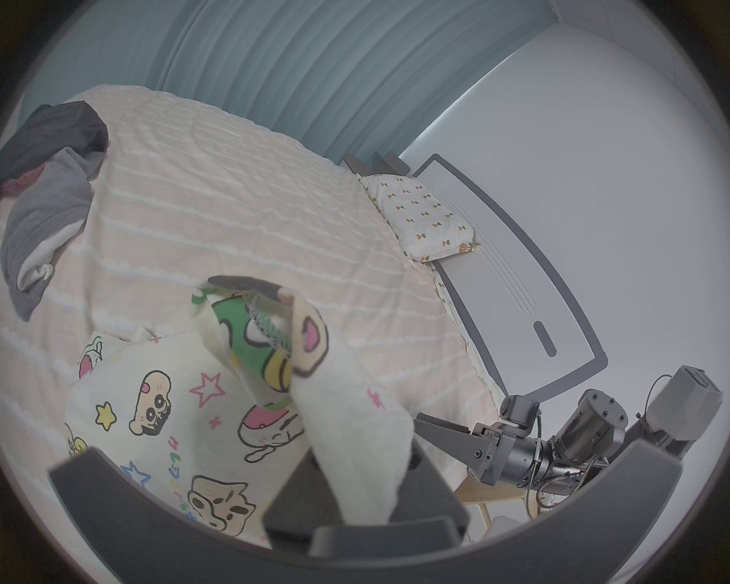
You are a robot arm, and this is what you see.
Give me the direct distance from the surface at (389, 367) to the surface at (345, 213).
That's roughly 52.9 cm.

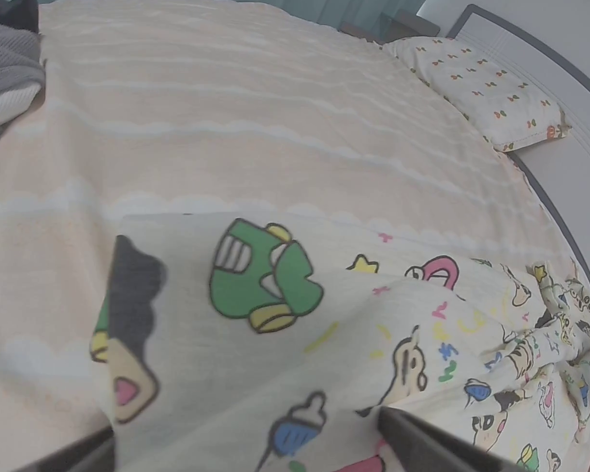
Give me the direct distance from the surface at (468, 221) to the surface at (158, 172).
That's roughly 27.7 cm.

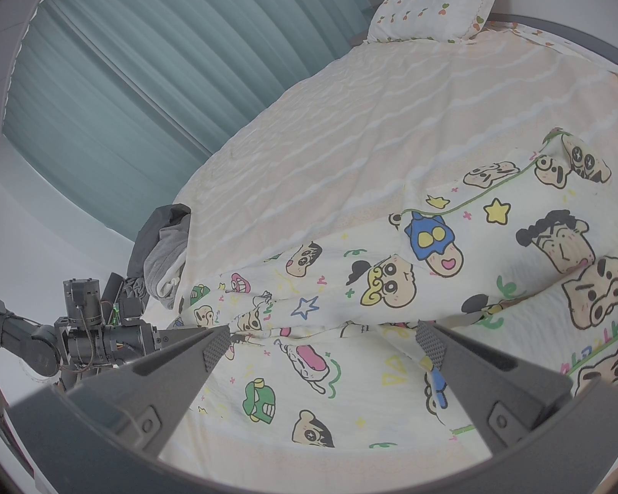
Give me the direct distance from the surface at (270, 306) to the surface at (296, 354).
That's roughly 5.9 cm.

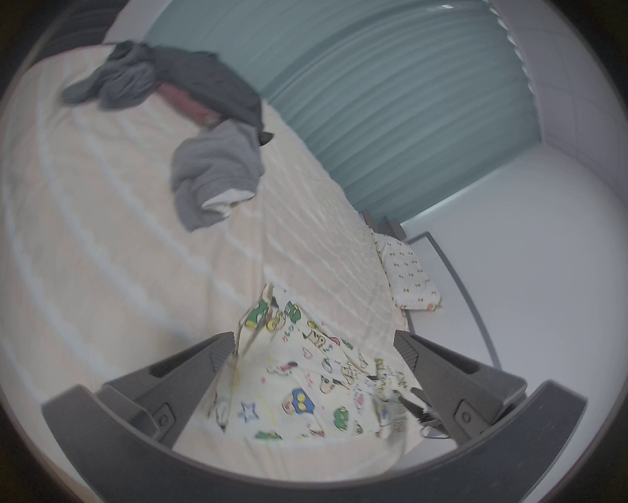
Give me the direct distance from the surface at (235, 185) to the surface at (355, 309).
That's roughly 44.2 cm.

